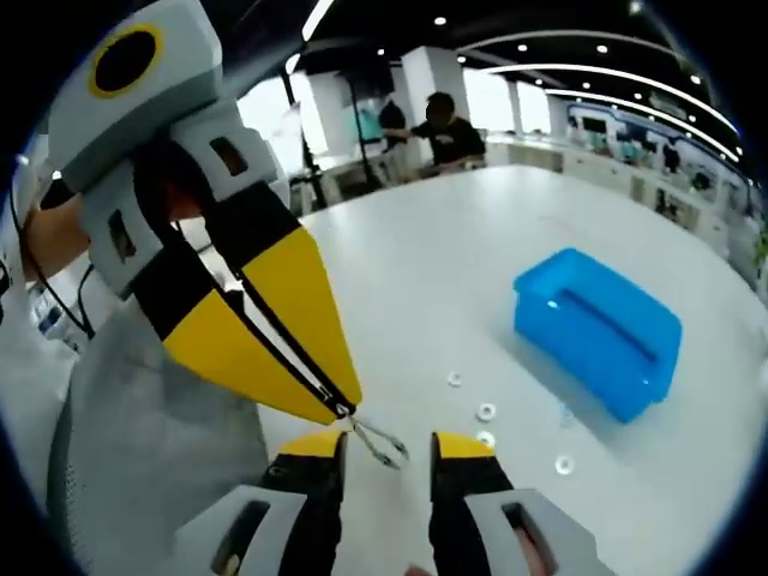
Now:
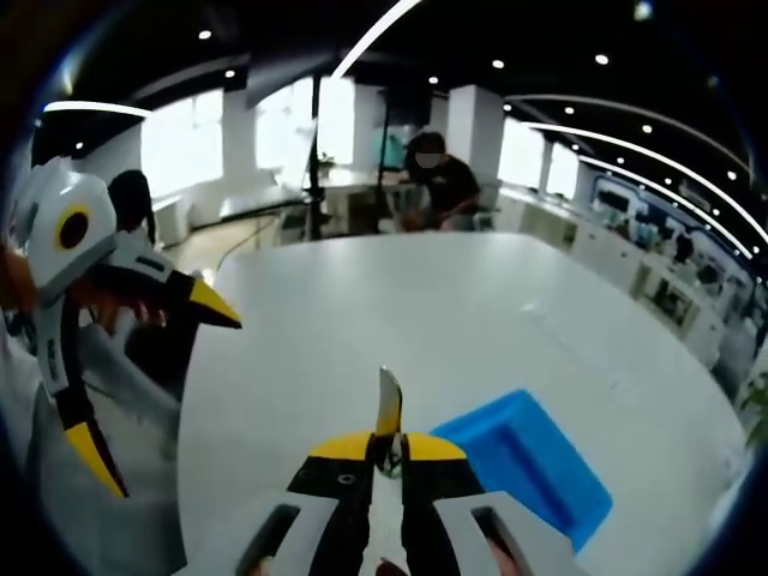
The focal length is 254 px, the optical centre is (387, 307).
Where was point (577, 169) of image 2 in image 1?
[547, 103]
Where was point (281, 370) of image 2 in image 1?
[346, 298]
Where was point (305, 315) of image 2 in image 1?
[349, 256]
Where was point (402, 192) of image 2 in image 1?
[387, 162]
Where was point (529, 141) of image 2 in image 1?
[492, 86]
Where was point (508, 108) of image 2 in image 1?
[462, 60]
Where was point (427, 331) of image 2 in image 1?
[465, 240]
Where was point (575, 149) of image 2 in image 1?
[539, 84]
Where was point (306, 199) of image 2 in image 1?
[308, 175]
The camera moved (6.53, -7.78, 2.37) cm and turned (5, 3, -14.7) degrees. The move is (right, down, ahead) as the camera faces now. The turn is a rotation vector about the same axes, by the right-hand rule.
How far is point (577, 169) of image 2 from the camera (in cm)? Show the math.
Same point in image 1: (547, 103)
Lens distortion: too large to triangulate
Estimated depth ≈ 399.2 cm
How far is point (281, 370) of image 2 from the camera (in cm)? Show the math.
Same point in image 1: (346, 298)
Lens distortion: too large to triangulate
Estimated depth ≈ 29.4 cm
